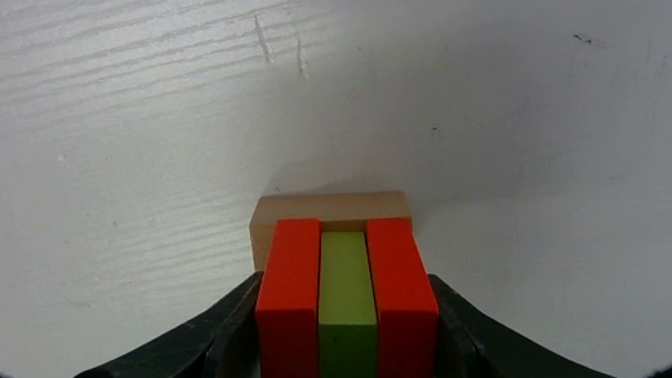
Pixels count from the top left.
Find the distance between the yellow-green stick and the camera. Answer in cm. 11 cm
